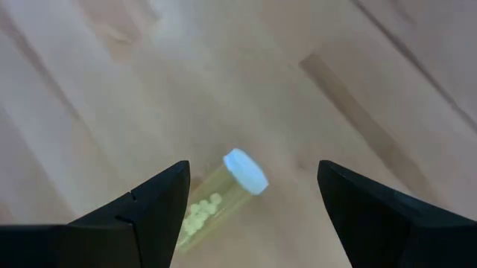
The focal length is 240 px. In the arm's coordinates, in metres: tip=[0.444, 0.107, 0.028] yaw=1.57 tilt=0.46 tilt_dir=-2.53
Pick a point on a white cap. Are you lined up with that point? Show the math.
White cap: at (246, 170)
Spot straight below the gripper: (270, 163)
Gap right in the picture: about -0.013 m
Gap up in the picture: about -0.003 m
Picture right, in the arm's axes = (cos(yaw), sin(yaw)) = (cos(1.57), sin(1.57)) = (0.001, 1.000)
Picture up, in the arm's axes = (-sin(yaw), cos(yaw)) = (-1.000, 0.001)
Move = gap right * picture right + gap up * picture up = -0.013 * (0.001, 1.000) + (-0.003) * (-1.000, 0.001) = (0.003, -0.013) m
New position = tip + move = (0.444, 0.107) + (0.003, -0.013) = (0.447, 0.094) m
Distance to move = sqrt(0.003^2 + (-0.013)^2) = 0.013 m
Lined up (within 0.02 m)? 0.013 < 0.02, so yes
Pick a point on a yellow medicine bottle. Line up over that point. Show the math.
Yellow medicine bottle: at (212, 205)
Spot straight below the gripper: (270, 163)
Gap right in the picture: about -0.035 m
Gap up in the picture: about -0.026 m
Picture right, in the arm's axes = (cos(yaw), sin(yaw)) = (cos(1.57), sin(1.57)) = (0.001, 1.000)
Picture up, in the arm's axes = (-sin(yaw), cos(yaw)) = (-1.000, 0.001)
Move = gap right * picture right + gap up * picture up = -0.035 * (0.001, 1.000) + (-0.026) * (-1.000, 0.001) = (0.026, -0.035) m
New position = tip + move = (0.444, 0.107) + (0.026, -0.035) = (0.470, 0.072) m
Distance to move = sqrt(0.026^2 + (-0.035)^2) = 0.044 m
Already lined up (within 0.02 m)? 0.044 >= 0.02, so no
